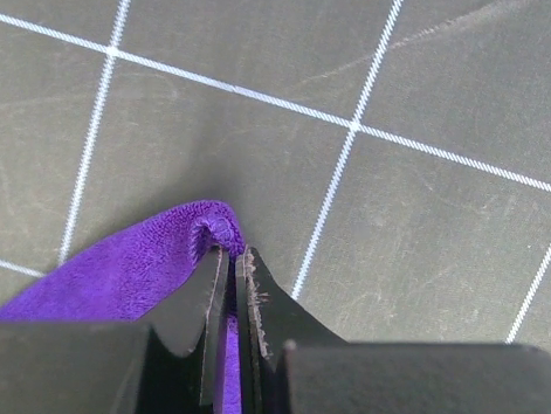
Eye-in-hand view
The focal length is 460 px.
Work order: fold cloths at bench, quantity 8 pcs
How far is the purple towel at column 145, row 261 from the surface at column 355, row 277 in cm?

10 centimeters

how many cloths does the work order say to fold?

8 pcs

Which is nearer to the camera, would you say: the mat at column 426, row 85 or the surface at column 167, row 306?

The surface at column 167, row 306

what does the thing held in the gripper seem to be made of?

It looks like a soft, fuzzy fabric, maybe terry cloth or microfiber.

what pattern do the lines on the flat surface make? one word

Grid

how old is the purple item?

Can't tell from the photo

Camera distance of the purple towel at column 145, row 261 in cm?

19 centimeters

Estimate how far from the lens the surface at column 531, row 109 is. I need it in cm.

20 centimeters

